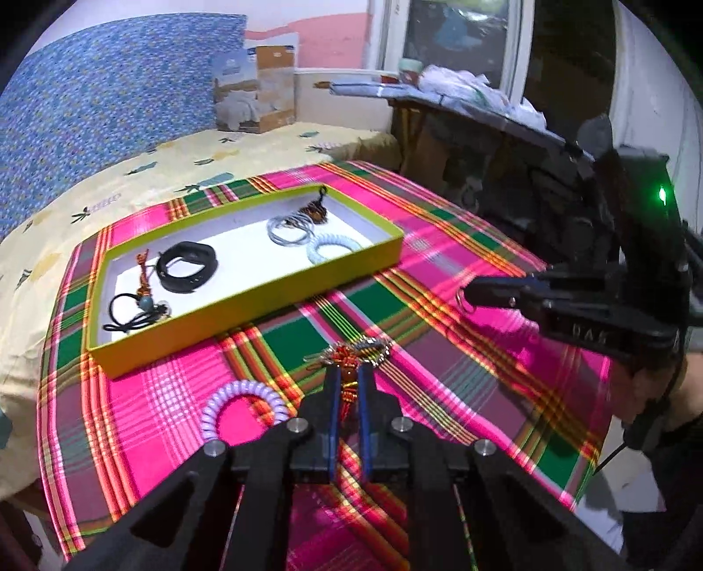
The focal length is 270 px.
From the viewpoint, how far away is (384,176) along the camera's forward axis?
457 millimetres

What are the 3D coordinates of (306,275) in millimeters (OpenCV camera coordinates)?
(-31, -19, 195)

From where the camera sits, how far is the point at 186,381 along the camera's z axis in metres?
0.150

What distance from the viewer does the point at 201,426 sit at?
0.127 m

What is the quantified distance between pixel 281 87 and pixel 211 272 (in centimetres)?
145.4

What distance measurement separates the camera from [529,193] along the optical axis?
2.048 feet

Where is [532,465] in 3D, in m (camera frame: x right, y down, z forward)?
(0.119, 0.106, 0.120)

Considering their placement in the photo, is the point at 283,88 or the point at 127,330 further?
the point at 283,88

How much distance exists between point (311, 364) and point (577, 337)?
0.157 m

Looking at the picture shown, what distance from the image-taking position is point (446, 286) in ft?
0.804

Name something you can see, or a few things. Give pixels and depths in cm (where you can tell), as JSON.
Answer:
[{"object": "pale blue coil tie", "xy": [332, 251]}, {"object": "yellow-green tray", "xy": [246, 303], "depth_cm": 17.8}, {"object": "bead", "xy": [146, 303], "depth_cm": 17.4}, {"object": "lilac coil tie", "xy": [244, 406]}, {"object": "orange-red braided cord", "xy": [349, 387]}, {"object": "gold chain", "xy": [374, 352]}]

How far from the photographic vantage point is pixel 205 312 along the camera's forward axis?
0.526ft

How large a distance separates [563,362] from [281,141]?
120.9 cm

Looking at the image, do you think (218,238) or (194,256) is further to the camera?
(218,238)

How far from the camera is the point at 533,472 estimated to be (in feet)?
0.381

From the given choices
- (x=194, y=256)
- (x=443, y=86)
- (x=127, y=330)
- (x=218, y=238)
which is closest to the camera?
(x=127, y=330)

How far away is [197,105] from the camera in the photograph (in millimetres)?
1052

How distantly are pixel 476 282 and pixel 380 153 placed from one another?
1.073m
